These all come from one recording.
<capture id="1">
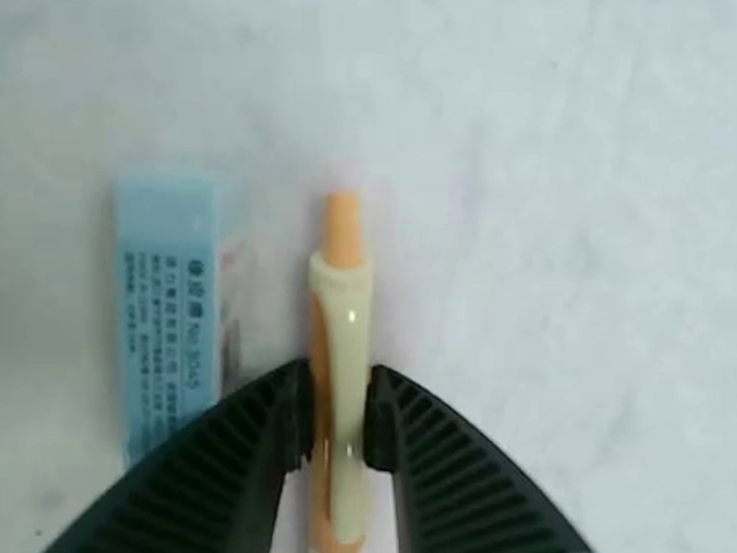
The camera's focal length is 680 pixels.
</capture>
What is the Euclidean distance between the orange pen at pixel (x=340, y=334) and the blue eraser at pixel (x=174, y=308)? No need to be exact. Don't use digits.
three centimetres

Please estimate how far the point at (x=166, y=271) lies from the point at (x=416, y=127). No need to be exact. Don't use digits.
five centimetres

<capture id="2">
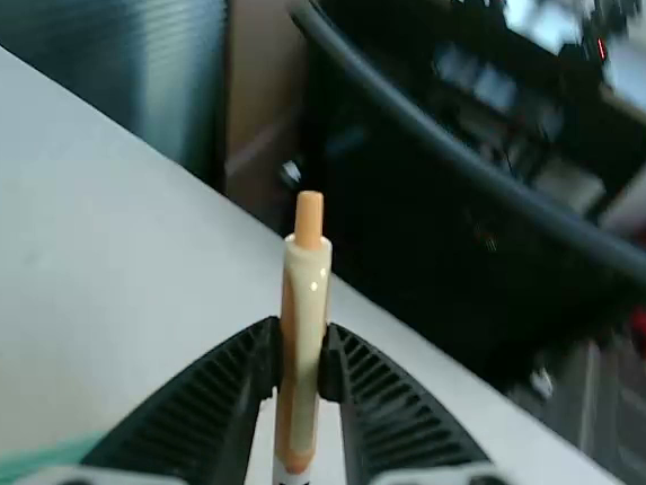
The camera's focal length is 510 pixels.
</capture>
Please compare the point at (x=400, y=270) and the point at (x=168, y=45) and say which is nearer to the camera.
the point at (x=400, y=270)

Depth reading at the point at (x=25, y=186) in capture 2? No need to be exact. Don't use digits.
fifty-two centimetres

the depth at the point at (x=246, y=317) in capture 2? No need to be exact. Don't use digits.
fifty centimetres

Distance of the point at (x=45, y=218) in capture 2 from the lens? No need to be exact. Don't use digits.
fifty centimetres

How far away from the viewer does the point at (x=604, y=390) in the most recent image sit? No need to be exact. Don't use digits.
one hundred sixty-three centimetres

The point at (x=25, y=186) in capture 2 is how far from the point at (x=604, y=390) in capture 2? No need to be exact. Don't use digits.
one hundred seventy-three centimetres

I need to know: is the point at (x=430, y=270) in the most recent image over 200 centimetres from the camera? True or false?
false

